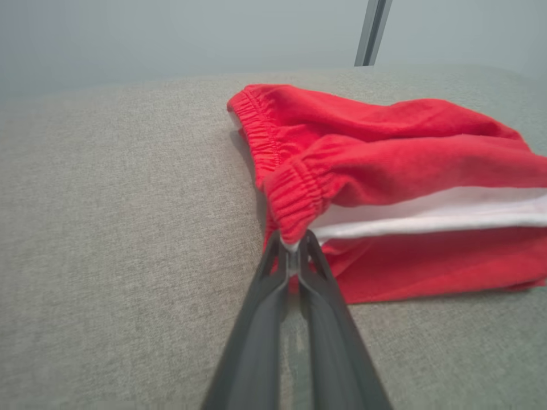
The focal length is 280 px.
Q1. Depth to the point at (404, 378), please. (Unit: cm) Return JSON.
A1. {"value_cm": 12.4}

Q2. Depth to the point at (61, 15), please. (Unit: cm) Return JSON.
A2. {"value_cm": 50.4}

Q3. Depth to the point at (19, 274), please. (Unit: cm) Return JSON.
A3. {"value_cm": 14.7}

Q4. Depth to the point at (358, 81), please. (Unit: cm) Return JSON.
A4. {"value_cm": 36.1}

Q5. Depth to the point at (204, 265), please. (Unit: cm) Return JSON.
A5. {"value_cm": 15.5}

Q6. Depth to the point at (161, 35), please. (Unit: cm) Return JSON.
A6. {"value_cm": 57.0}

